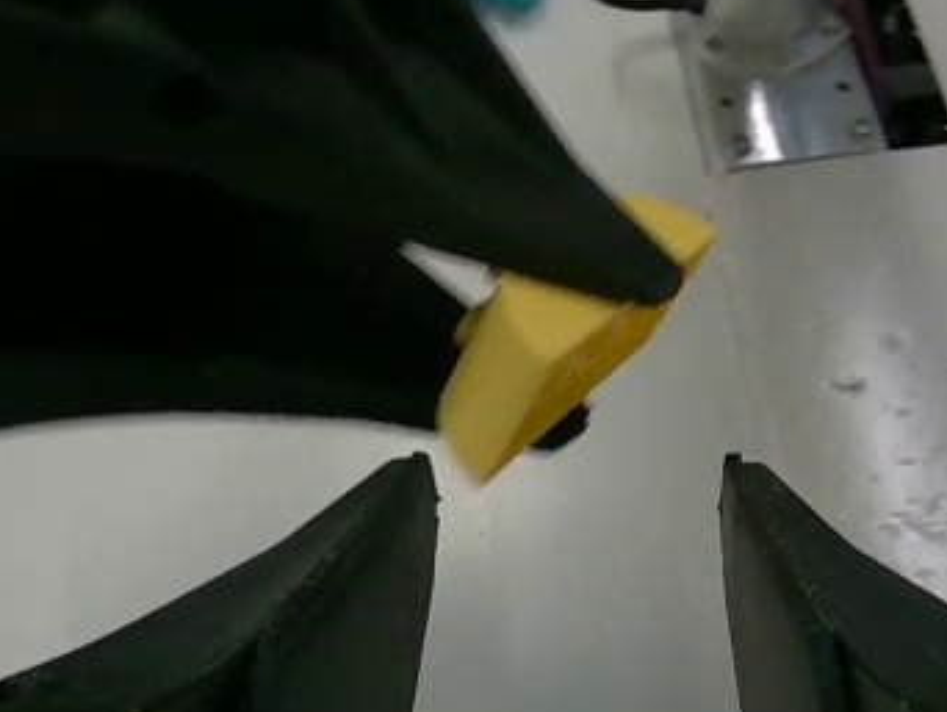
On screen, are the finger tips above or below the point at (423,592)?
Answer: The finger tips appear above the point at (423,592) in the photo.
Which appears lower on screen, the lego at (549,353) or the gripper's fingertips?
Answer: In the image, the gripper's fingertips appear lower than the lego at (549,353).
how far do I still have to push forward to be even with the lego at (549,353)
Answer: Estimated 23 millimeters.
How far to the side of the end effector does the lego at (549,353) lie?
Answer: From here, 4 millimeters to the left.
